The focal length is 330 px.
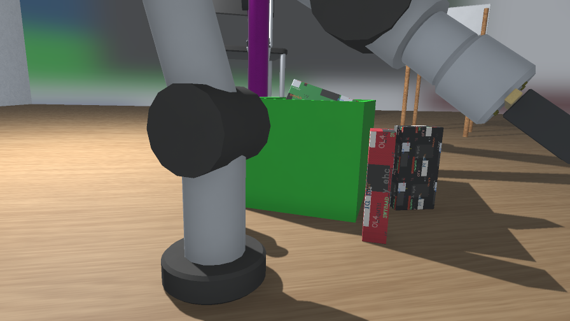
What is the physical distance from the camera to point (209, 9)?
0.363 metres

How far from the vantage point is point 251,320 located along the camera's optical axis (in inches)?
13.60

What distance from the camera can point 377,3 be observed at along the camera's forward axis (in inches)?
11.86

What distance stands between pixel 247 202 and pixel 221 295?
0.322 m

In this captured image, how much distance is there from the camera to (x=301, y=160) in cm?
62.8

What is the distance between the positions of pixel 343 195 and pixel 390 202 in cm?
15.0

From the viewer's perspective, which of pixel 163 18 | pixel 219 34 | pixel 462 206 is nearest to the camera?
pixel 163 18

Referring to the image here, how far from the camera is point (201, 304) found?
36.3 cm

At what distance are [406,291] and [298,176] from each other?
11.49 inches

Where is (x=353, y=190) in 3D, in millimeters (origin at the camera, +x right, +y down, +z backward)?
(125, 54, -608)

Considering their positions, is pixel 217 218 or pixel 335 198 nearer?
pixel 217 218

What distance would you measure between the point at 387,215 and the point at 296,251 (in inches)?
6.04

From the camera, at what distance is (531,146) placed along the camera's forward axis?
1.723 m

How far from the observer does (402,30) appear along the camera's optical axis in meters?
0.302

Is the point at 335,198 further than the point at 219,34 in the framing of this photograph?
Yes

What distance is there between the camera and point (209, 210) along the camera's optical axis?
1.216 feet

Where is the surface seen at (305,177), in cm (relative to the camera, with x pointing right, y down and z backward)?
(3.8, 3.2, -63.2)

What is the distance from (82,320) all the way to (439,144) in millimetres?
650

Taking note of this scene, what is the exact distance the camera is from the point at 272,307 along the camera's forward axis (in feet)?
1.200

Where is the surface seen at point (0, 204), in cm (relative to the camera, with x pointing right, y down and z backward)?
(-56.2, 8.7, -65.9)

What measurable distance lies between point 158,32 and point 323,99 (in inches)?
21.10

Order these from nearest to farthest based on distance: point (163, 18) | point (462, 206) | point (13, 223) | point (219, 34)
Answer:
1. point (163, 18)
2. point (219, 34)
3. point (13, 223)
4. point (462, 206)
